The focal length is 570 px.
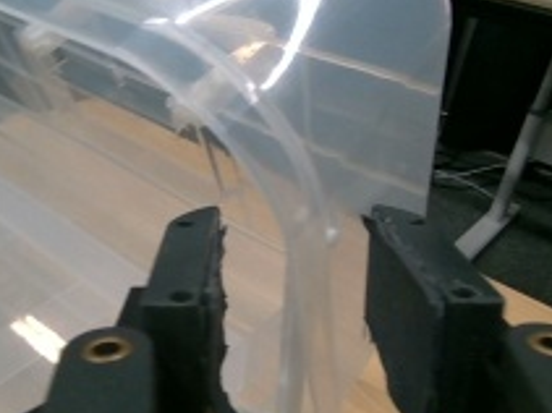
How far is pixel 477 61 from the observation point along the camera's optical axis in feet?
6.476

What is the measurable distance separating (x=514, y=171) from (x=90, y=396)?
1727 mm

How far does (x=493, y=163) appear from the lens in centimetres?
205.9

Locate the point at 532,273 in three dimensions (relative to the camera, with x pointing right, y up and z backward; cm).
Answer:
(70.5, -18.5, -159.8)

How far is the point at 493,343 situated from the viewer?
0.076 meters

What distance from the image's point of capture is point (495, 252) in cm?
165.6

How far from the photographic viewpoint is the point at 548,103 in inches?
59.75

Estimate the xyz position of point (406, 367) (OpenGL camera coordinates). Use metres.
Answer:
(0.019, -0.024, -0.085)

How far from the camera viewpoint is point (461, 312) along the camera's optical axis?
0.243 ft

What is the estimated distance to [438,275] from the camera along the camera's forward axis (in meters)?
0.081

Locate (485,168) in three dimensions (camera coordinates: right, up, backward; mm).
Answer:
(718, 130, -1994)

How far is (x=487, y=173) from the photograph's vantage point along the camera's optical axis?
2.003 meters

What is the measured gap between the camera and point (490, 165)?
203.9 cm
